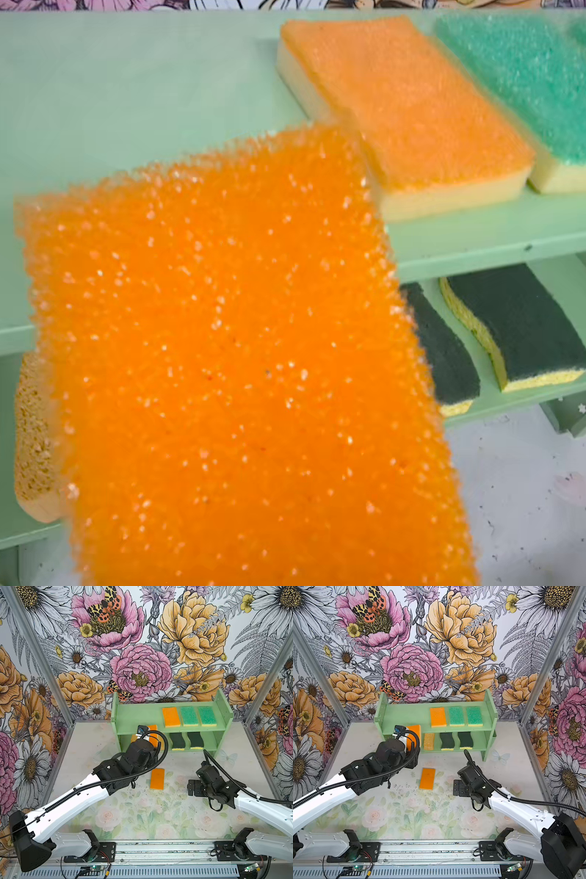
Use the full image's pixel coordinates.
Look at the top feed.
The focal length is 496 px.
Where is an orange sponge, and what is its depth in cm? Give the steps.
Location: (247, 414)
Opposite edges: (72, 529), (450, 459)
Apparent size = sqrt((450 - 72)^2 + (529 - 459)^2) = 384 px
True size: about 6.5 cm
Distance from the camera = focal length * true size / apparent size = 496 * 6.5 / 384 = 8.4 cm
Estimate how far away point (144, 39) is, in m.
0.25
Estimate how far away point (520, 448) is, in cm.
47.6
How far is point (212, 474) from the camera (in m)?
0.08
